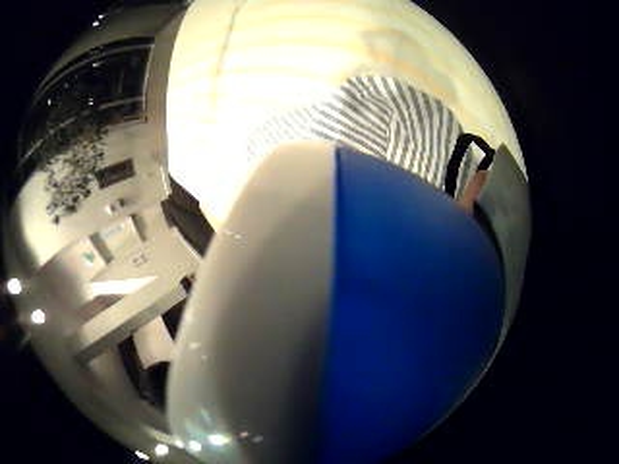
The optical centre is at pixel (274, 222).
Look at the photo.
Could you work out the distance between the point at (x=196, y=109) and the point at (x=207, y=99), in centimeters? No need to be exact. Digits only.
7
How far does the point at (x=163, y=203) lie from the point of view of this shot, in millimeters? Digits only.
2806
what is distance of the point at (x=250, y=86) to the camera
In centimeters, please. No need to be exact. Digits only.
22
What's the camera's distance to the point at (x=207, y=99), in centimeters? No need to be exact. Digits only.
29
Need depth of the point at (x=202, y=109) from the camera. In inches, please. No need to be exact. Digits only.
13
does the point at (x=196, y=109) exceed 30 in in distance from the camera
No
